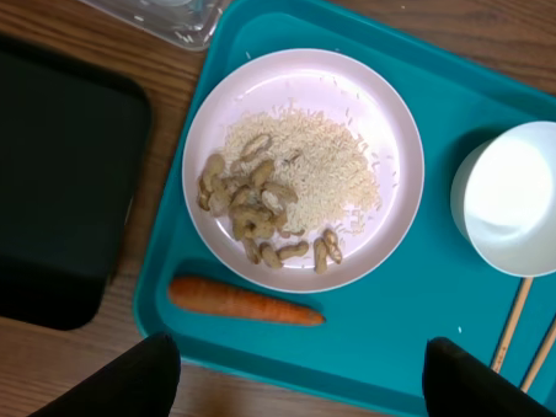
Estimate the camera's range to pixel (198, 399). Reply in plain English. Depth: 13.9 inches.
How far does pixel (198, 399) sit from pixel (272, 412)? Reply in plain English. They're about 2.6 inches apart.
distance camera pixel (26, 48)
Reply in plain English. 11.8 inches.
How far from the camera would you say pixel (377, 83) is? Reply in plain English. Pixel (377, 83) sits about 11.8 inches away.
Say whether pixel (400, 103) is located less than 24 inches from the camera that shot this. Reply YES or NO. YES.
